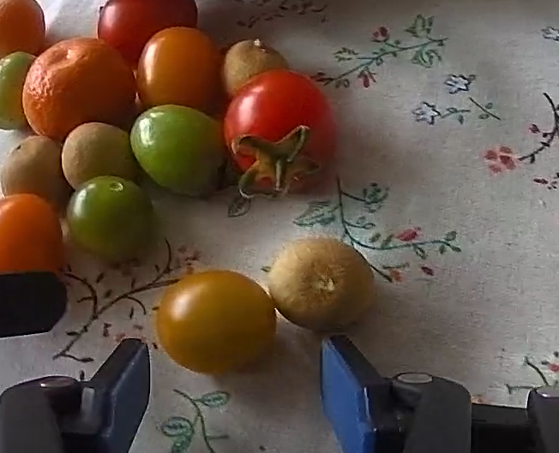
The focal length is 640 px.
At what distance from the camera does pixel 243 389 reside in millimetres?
165

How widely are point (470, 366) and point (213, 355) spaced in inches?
2.60

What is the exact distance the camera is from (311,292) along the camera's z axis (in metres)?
0.157

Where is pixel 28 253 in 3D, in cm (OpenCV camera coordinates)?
(-7.6, 0.8, 18.3)

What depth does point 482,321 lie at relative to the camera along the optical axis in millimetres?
164

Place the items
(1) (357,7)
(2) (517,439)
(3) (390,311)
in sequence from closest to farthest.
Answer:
(2) (517,439) < (3) (390,311) < (1) (357,7)

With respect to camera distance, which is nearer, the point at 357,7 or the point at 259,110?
the point at 259,110

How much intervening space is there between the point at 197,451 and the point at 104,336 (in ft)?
0.158

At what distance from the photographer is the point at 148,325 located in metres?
0.183

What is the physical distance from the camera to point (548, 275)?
0.167 metres

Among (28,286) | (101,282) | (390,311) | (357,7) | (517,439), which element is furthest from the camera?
(357,7)

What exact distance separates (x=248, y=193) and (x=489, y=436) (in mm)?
123

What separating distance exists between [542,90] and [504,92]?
0.014 metres

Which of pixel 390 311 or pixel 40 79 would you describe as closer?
pixel 390 311

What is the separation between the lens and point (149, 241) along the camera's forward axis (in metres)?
0.191

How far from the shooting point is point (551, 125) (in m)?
0.195

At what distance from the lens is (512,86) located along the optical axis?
0.671 ft

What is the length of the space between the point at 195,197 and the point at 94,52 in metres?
0.062

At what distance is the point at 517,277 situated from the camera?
0.169m

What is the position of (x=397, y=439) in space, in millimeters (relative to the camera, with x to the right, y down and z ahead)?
(19, 33, 94)

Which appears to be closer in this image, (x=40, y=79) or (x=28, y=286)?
(x=28, y=286)

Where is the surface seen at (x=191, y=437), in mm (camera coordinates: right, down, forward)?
(-22, 55, 160)

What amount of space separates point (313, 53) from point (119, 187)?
0.295 ft
